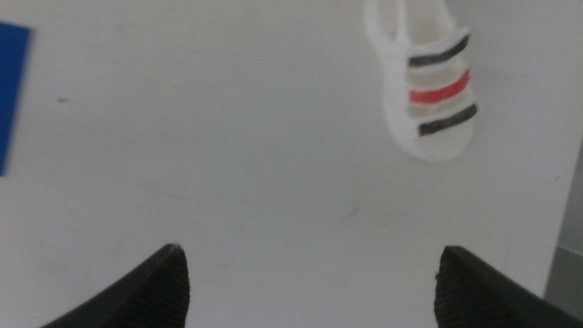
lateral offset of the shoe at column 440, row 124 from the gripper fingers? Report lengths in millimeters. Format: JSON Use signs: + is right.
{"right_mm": 89}
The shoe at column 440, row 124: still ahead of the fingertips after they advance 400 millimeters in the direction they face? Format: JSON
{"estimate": false}
